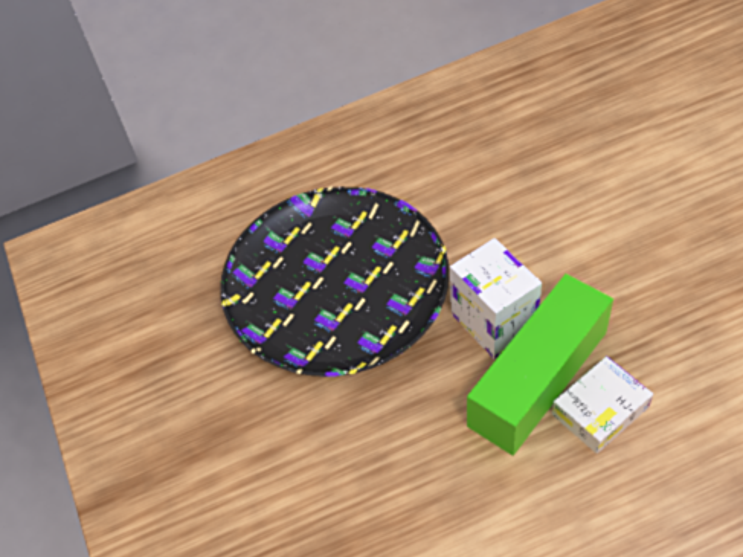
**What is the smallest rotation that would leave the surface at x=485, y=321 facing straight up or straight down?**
90 deg

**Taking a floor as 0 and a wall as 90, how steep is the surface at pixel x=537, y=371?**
0 deg

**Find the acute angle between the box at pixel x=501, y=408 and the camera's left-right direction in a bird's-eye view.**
52 deg

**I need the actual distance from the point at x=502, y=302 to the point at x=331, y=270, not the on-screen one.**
220 mm

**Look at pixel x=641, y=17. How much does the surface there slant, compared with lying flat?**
0 deg

